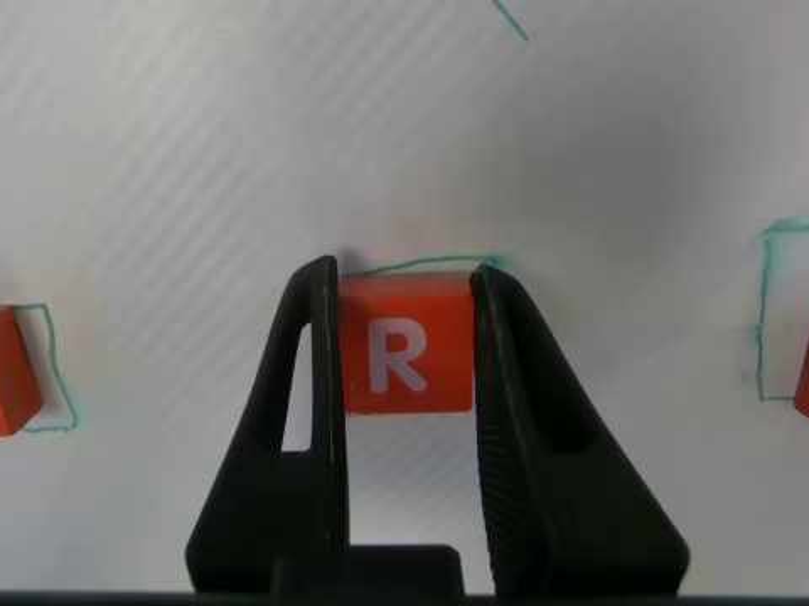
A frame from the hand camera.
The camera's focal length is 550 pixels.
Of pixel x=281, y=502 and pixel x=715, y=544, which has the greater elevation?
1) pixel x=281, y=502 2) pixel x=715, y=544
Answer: 1)
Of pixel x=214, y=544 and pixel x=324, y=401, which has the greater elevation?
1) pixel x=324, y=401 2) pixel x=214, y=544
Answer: 2)
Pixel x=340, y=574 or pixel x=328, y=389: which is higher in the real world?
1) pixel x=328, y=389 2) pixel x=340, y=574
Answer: 2)
